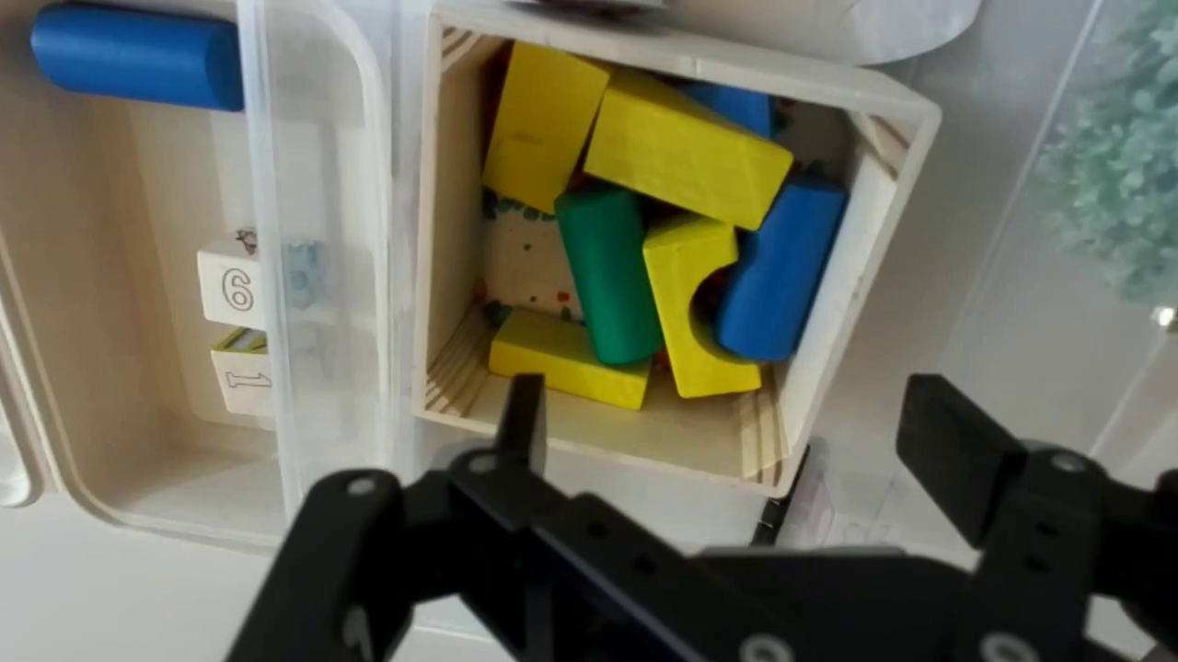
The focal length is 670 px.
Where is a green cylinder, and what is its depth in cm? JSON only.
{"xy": [609, 277], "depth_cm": 23.0}
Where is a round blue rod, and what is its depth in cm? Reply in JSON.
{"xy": [139, 56], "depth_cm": 22.4}
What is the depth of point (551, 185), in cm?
23.3
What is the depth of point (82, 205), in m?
0.269
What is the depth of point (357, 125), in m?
0.251
